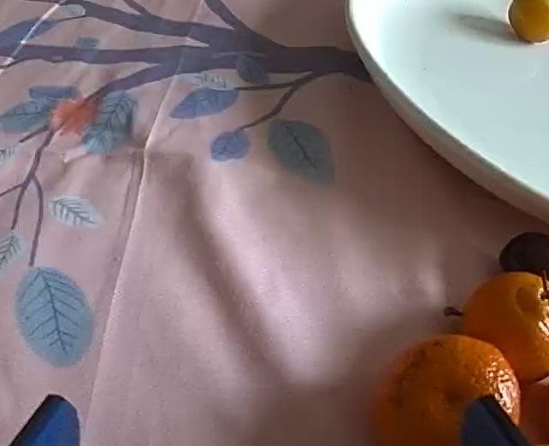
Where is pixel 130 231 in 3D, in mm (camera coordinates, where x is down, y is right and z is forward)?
(3, -56, 198)

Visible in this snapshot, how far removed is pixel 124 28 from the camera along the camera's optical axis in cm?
29.1

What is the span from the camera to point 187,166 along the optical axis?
0.22 metres

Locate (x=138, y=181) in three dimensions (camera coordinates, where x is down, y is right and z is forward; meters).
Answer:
(-0.018, -0.056, 0.214)

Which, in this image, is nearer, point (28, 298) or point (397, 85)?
point (28, 298)

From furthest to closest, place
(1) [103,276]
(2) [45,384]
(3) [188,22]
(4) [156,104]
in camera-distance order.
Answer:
(3) [188,22] > (4) [156,104] > (1) [103,276] > (2) [45,384]

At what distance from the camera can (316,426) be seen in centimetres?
15.8

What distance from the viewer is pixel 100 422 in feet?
0.50

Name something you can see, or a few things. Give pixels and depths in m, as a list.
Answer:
- small orange fruit [534,17]: 0.300 m
- white plate [474,90]: 0.272 m

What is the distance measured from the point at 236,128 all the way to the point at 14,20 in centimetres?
18.7

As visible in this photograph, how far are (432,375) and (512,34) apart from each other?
27.8 centimetres

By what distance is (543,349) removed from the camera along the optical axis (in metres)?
0.15

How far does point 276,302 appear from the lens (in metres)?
0.18

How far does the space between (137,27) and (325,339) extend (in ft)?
0.71

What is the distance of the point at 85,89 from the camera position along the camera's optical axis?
252 mm

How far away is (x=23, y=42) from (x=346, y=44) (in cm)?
19.3

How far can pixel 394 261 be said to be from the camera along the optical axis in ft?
0.66

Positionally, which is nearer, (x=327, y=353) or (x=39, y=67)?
(x=327, y=353)
